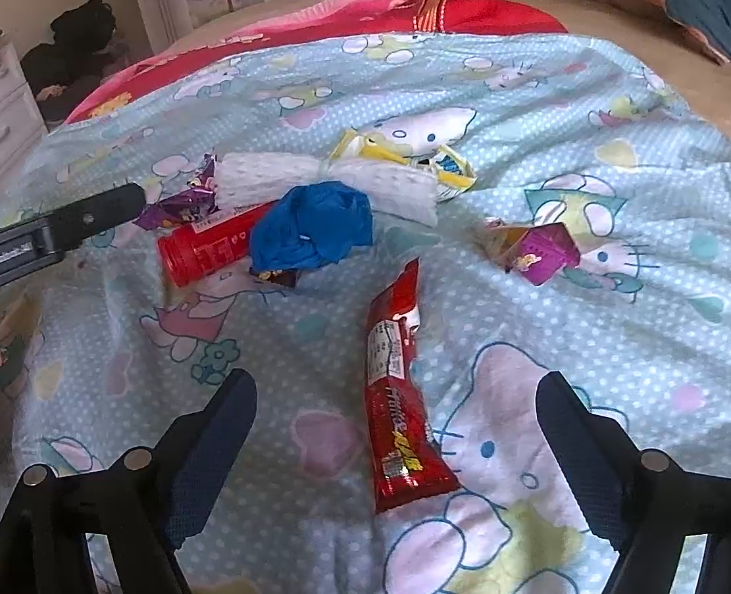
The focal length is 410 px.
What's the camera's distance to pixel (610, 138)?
25 cm
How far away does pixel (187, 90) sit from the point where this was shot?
46 cm
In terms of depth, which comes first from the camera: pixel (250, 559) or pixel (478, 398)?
pixel (250, 559)
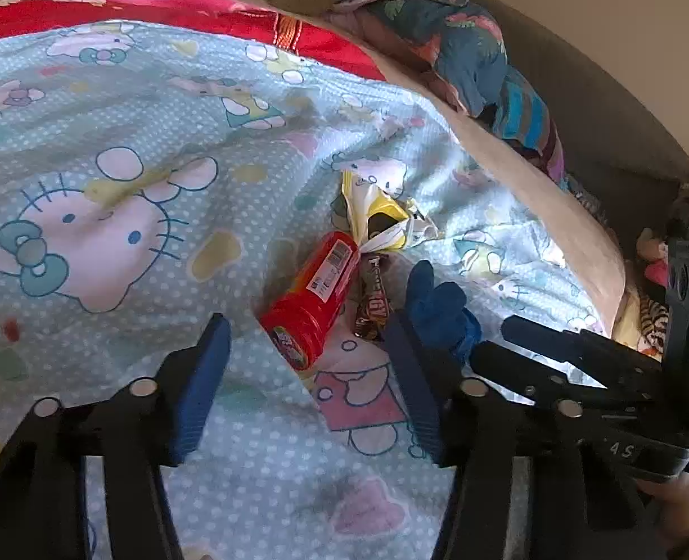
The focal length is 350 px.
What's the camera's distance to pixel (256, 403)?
13 cm
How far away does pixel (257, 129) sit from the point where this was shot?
27 cm
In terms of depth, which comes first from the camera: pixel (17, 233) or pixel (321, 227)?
pixel (17, 233)
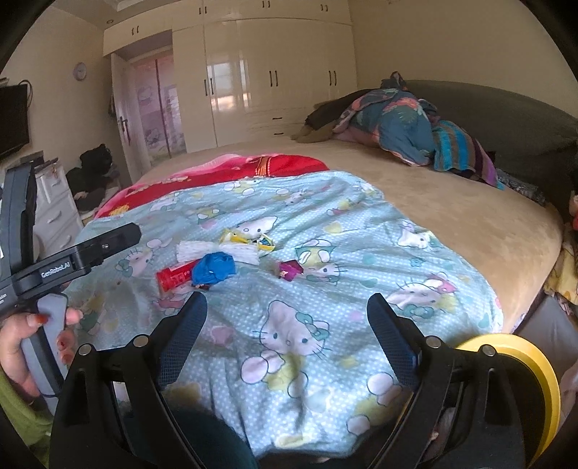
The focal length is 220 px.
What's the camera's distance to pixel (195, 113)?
224 cm
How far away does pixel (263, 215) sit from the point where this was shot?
50 cm
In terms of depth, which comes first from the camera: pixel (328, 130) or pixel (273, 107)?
pixel (328, 130)
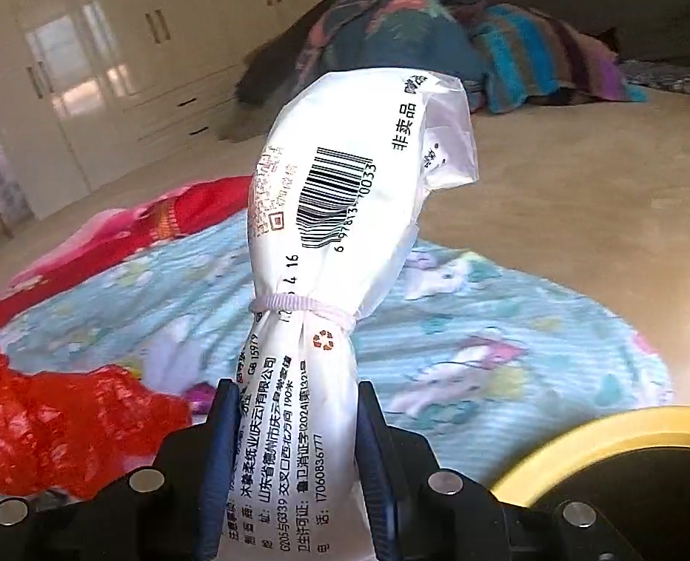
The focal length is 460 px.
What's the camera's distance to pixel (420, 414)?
33 cm
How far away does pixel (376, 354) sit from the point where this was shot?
39 cm
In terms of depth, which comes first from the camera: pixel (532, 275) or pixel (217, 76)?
pixel (532, 275)
